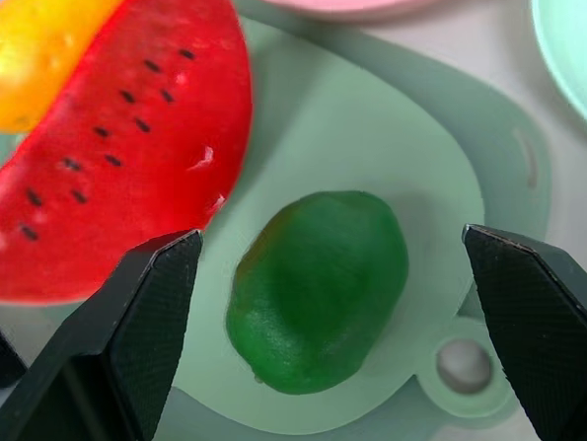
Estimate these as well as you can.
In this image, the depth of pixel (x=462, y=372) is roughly 13.7 cm.
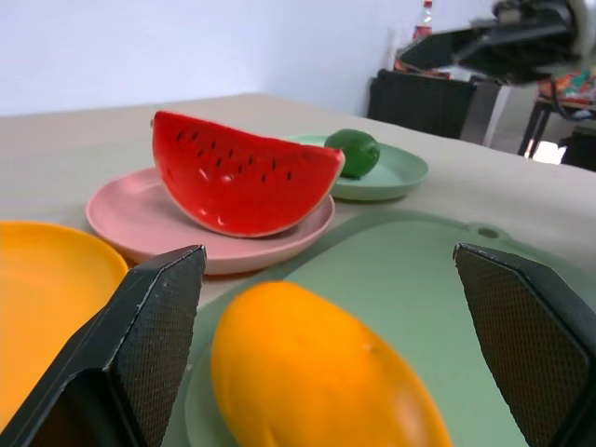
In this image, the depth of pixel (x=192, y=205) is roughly 28.3 cm.
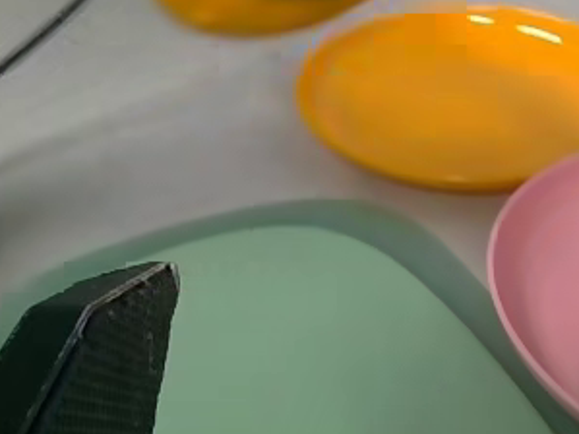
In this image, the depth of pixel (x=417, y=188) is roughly 36.9 cm.
